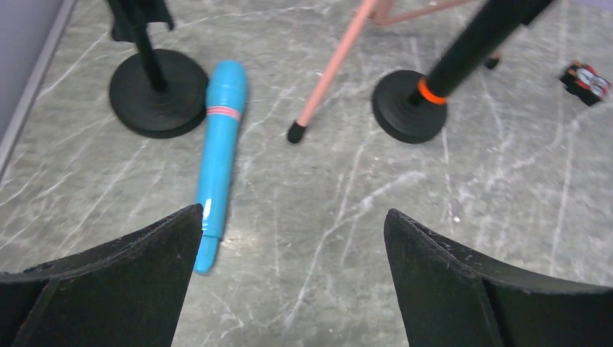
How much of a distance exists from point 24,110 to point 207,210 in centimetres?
24.0

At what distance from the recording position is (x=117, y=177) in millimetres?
338

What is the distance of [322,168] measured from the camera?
0.39 metres

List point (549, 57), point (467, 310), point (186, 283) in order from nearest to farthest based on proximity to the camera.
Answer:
point (467, 310) → point (186, 283) → point (549, 57)

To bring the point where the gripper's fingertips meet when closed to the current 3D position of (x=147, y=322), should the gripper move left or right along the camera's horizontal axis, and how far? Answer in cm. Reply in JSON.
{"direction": "left", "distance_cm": 4.4}

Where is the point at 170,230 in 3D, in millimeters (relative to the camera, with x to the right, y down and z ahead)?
(-49, 20, 113)

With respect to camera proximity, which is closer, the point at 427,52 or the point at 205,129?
the point at 205,129

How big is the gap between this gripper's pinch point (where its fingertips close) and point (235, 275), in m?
0.21

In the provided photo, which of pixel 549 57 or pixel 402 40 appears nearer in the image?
pixel 402 40

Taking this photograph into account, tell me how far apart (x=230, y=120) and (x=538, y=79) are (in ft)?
1.63

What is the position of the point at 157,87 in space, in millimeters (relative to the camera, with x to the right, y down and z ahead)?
(-164, -98, 345)

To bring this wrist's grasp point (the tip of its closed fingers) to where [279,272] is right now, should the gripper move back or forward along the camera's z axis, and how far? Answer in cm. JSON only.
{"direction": "forward", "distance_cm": 18.9}

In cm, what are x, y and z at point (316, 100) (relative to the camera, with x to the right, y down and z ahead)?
(1.3, -8.3, 34.9)

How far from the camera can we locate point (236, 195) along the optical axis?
355 mm

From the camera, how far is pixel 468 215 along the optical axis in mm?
401

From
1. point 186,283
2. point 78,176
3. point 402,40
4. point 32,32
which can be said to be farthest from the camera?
point 402,40

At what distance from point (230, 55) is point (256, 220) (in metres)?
0.22

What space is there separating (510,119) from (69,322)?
21.61 inches

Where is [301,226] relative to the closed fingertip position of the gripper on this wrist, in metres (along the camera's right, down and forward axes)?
(0.001, 0.041, 0.208)

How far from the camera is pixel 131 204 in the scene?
33.2cm

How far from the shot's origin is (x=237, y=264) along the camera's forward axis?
0.33 meters

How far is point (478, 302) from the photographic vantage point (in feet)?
0.22

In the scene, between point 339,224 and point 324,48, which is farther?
point 324,48

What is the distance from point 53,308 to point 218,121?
0.30m

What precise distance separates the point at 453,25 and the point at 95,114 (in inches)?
21.07

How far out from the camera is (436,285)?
0.293 feet

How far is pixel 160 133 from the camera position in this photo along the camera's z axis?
1.148 feet
